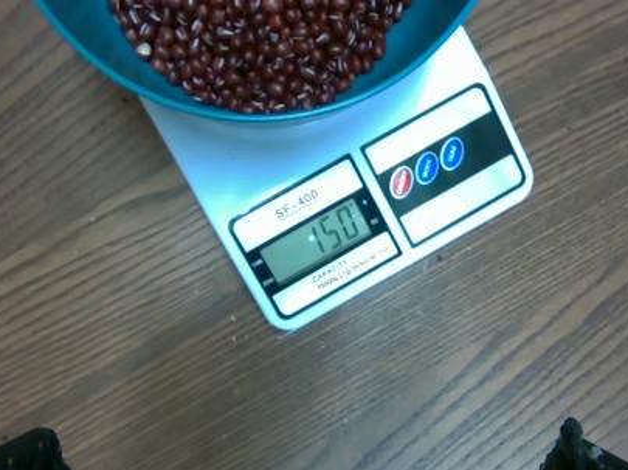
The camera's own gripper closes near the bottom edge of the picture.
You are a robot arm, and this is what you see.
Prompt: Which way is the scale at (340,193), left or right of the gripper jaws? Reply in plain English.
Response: Hmm, right.

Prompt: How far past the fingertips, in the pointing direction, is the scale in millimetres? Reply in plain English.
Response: 165 mm along the approach axis.

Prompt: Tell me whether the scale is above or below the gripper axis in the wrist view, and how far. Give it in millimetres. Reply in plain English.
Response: Around 4 mm up, I think.

